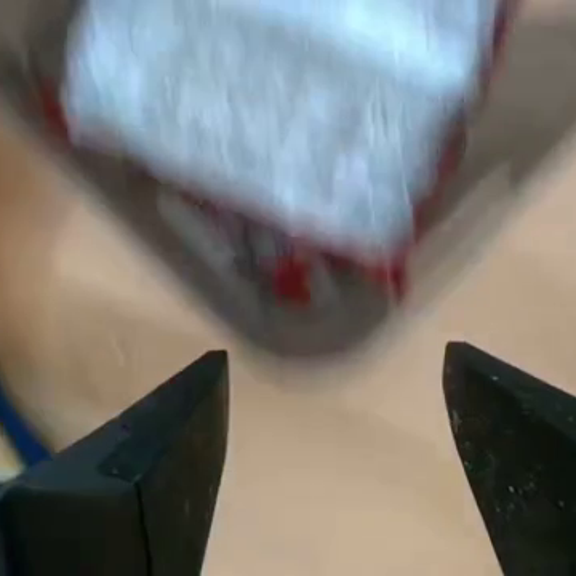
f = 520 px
The arm's lateral step to align the jaws with the red-and-white packet seen at (271,96) is 15 mm to the left.
In the camera picture, the vertical way to aim at the red-and-white packet seen at (271,96) is up.
Along the gripper's pointing direction, the red-and-white packet seen at (271,96) lies ahead of the fingertips by 101 mm.
